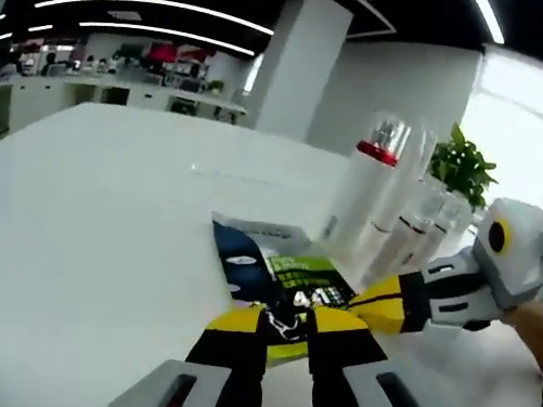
Tell me the distance from the camera to the point at (163, 66). In cm, please. No need to be exact. Digits only.
343
The point at (199, 329) is how far from the camera, in cm? No need to be exact. Digits only.
12
how far apart the point at (288, 201) and the point at (376, 35)
In cm, please. No need to be exact. Digits only.
378
Let me know whether the point at (270, 186) is farther from the camera than 20 cm. Return a boolean.
true
What's the depth to the point at (376, 35), in cm? No need to be exact. Digits only.
258
Can you estimate how far the point at (163, 66) is from the point at (173, 159), in cm? No need to be exact. Digits only.
440
what is distance of the point at (250, 267) to the camera
In cm, please. No need to be exact. Digits only.
19
